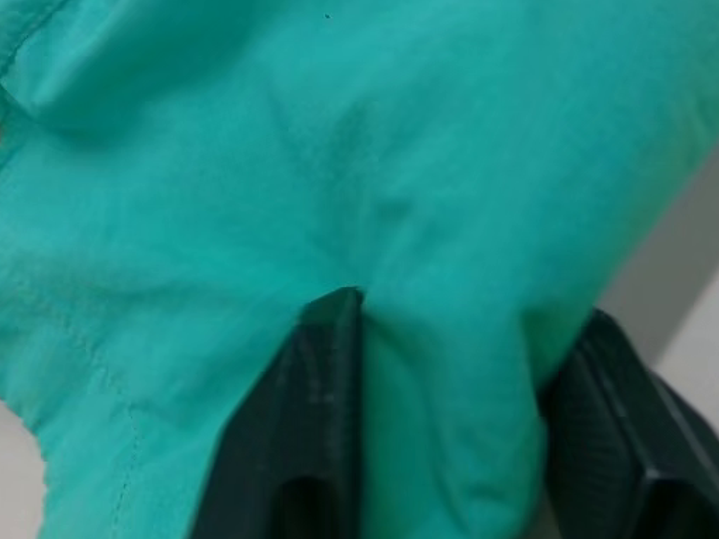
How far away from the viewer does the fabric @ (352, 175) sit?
I'd say 8.9 cm.
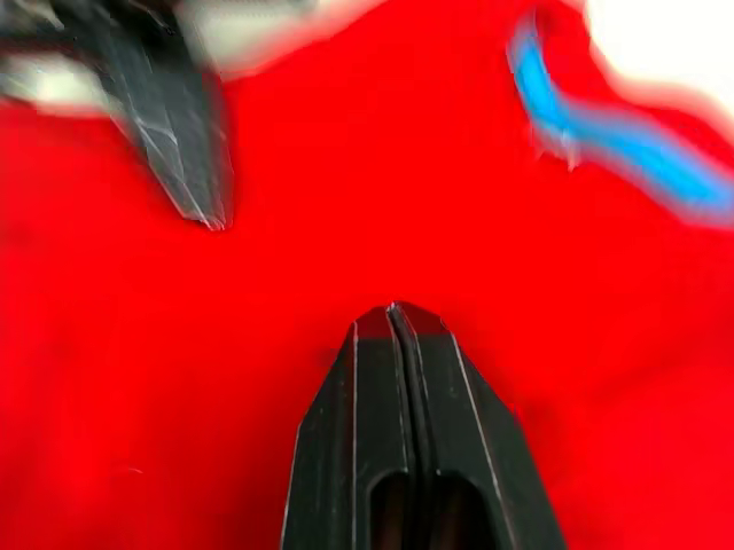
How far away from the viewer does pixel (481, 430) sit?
I'd say 6.1 cm.
